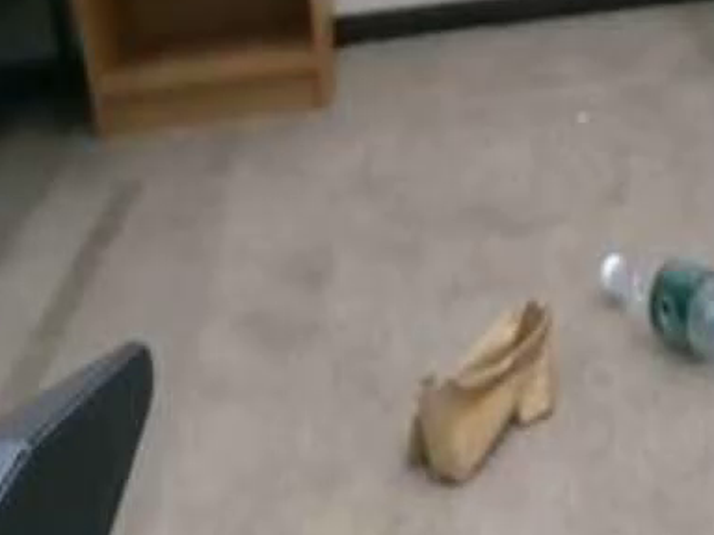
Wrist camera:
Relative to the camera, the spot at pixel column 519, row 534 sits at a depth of 0.691 m.
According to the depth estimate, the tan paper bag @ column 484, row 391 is 0.784 m from the camera.
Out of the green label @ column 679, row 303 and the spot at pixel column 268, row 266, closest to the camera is the green label @ column 679, row 303.
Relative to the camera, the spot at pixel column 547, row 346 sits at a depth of 0.837 m.
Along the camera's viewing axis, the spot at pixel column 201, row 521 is 0.763 m out.
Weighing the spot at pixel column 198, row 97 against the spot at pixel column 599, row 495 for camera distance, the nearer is the spot at pixel column 599, row 495.
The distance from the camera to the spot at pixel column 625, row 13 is 1.808 m.
